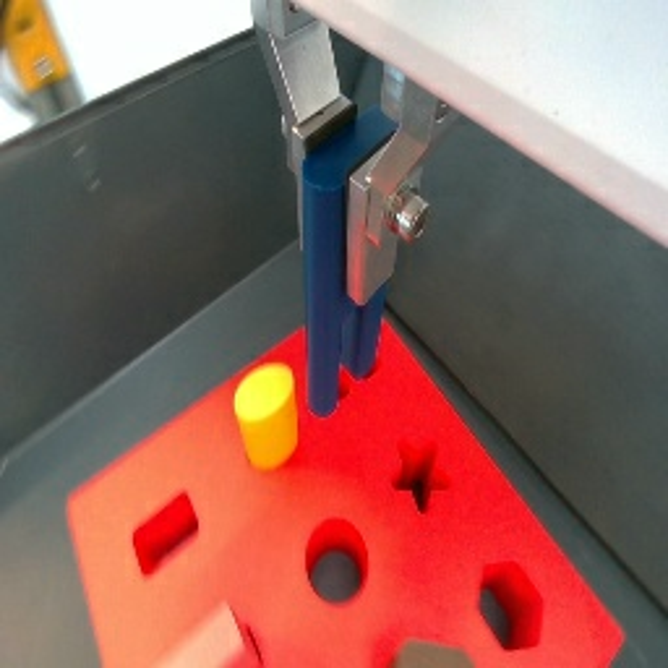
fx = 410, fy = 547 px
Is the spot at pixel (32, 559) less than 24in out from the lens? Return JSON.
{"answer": true}
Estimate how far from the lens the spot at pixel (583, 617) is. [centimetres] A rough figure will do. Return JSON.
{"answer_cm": 22}
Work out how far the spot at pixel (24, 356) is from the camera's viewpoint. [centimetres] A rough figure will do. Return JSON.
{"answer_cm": 30}
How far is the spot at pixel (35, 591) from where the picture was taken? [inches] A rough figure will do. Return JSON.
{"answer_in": 11}
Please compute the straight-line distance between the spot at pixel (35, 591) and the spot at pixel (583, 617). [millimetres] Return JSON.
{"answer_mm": 338}
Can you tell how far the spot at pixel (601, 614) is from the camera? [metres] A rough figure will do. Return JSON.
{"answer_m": 0.22}
